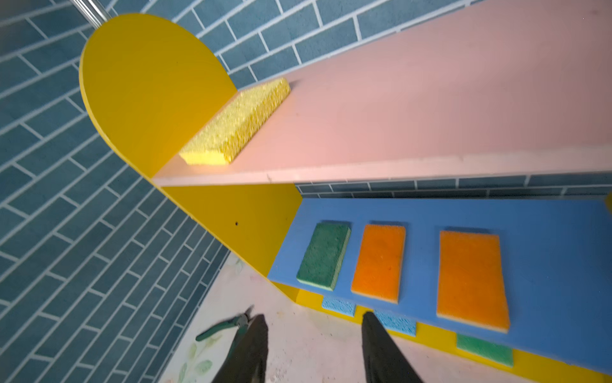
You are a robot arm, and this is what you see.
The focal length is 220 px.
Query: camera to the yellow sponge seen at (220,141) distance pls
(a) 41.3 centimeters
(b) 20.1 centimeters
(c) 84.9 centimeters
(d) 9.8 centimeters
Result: (b) 20.1 centimeters
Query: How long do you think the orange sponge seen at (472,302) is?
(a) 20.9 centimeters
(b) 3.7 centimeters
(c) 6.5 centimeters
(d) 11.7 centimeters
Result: (d) 11.7 centimeters
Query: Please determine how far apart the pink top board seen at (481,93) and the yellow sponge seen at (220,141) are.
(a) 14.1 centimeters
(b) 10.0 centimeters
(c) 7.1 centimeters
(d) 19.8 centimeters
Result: (d) 19.8 centimeters
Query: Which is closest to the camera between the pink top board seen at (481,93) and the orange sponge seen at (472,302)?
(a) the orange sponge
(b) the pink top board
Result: (b) the pink top board
